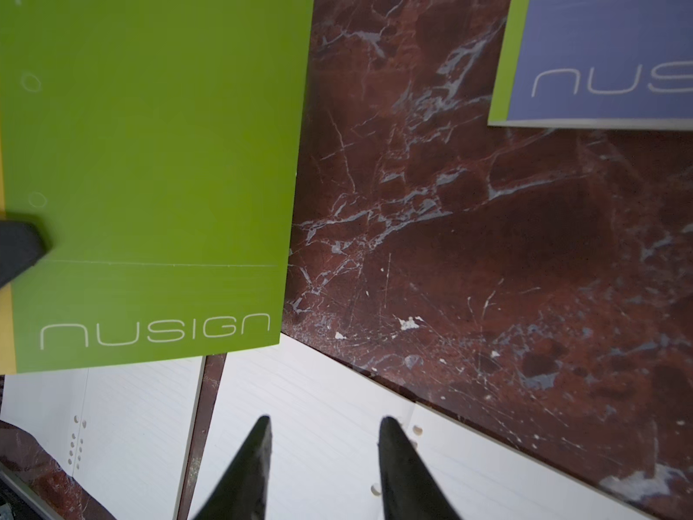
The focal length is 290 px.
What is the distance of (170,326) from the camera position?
162 mm

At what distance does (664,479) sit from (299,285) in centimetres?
22.4

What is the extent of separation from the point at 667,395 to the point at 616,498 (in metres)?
0.058

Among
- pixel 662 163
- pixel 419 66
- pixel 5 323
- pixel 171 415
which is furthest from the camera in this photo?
pixel 171 415

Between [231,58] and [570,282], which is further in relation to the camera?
[570,282]

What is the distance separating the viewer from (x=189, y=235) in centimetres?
15.8

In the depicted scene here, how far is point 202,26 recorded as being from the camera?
142 mm

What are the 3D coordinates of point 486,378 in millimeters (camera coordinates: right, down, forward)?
(84, 67, 184)

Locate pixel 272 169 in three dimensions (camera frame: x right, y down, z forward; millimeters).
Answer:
(-46, -51, 175)

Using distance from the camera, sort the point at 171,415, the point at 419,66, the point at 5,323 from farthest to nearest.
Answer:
the point at 171,415, the point at 419,66, the point at 5,323

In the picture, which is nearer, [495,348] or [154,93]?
[154,93]

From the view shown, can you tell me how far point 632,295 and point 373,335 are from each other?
0.461 feet

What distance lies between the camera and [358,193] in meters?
0.209

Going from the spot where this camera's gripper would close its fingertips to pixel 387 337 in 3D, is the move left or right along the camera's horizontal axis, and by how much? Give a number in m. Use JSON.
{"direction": "right", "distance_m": 0.034}

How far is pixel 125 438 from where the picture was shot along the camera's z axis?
276 mm

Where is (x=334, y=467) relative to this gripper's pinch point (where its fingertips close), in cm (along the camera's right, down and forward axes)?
(-0.3, 8.8, 11.4)

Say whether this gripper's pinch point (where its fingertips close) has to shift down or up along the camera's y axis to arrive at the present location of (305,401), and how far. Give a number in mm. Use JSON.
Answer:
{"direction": "down", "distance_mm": 48}

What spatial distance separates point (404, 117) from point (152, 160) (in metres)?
0.155

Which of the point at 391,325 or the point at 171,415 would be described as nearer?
the point at 391,325

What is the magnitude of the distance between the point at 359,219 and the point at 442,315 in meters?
0.081

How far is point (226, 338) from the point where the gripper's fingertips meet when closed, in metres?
0.110

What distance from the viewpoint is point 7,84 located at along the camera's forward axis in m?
0.113

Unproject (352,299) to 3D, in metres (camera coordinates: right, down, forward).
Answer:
(0.003, 0.027, 0.210)

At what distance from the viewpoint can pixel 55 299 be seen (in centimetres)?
13.4

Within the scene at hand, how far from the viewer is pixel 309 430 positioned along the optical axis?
21.6 cm

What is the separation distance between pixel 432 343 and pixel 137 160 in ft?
0.641

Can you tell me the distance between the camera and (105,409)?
286 mm
